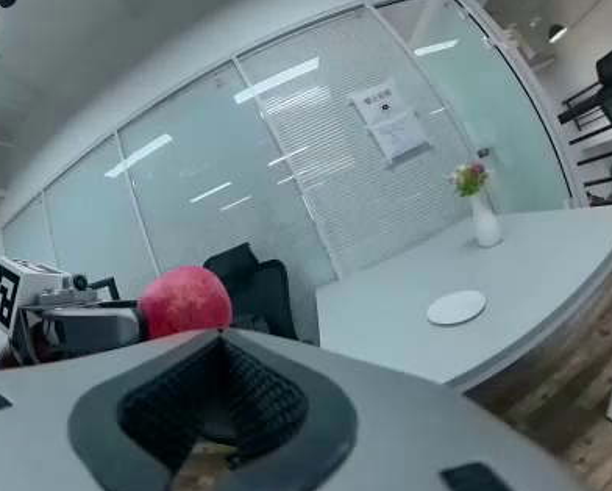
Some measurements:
Query: Locate the apple and estimate the distance from the camera (centimeters). Answer "missing" if you can't see it.
Result: (185,301), 15 cm
Query: Estimate the camera's range to pixel (197,55).
Result: Approximately 133 cm
Query: From where this photo was taken, how far away is pixel (323,280)?
Result: Approximately 145 cm
